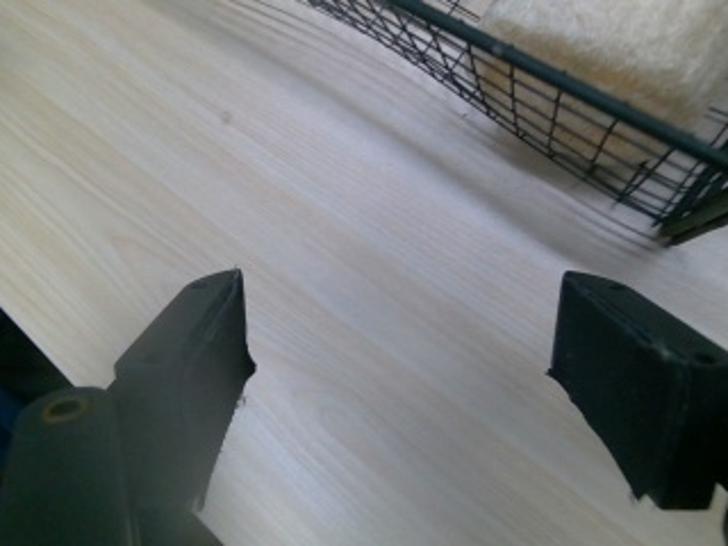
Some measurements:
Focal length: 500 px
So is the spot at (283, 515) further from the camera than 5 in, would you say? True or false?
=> true
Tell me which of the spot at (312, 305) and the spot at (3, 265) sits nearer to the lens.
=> the spot at (312, 305)
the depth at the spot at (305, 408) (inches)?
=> around 7.9 in
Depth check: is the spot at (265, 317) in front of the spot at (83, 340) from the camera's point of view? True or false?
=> true
